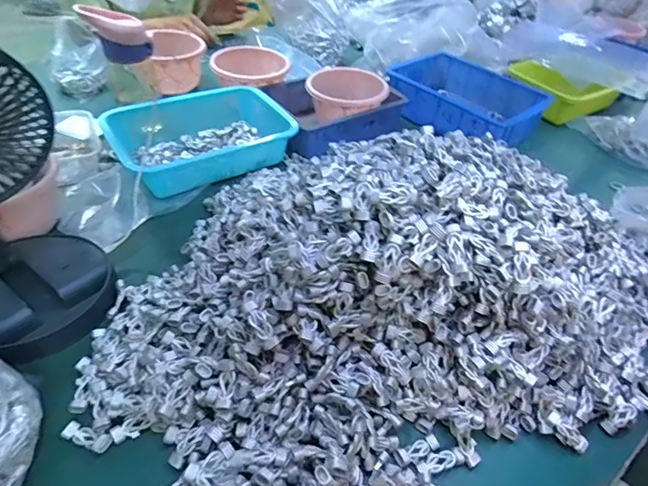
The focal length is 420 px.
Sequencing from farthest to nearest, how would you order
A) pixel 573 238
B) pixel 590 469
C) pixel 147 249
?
pixel 147 249
pixel 573 238
pixel 590 469

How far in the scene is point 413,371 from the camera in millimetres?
395

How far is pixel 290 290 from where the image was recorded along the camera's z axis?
1.275 ft

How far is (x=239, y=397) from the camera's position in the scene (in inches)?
15.19

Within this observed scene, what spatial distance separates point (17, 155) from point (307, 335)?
12.62 inches

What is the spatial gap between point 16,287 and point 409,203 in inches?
17.94

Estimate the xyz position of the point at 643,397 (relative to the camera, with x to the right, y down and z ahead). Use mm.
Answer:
(341, 165, 421)

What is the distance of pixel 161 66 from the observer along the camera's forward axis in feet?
2.719

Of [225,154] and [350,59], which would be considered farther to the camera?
[350,59]

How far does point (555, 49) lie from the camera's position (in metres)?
0.973

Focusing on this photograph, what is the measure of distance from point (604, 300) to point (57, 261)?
24.32 inches

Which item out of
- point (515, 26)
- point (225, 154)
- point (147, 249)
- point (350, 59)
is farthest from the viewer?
point (515, 26)

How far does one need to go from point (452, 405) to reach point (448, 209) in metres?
0.191

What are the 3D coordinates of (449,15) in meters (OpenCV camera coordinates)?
(0.292, -0.525, 0.952)

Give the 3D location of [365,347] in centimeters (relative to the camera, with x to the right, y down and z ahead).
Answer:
(4.4, 10.6, 42.5)

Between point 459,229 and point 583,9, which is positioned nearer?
point 459,229

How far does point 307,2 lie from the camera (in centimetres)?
102.6

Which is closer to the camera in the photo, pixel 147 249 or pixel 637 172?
pixel 147 249

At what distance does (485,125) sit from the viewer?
737 millimetres

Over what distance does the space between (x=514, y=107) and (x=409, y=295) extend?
0.657 m

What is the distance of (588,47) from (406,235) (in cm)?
93.9

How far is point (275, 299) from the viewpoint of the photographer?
0.395m

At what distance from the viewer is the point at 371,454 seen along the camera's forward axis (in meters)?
0.385
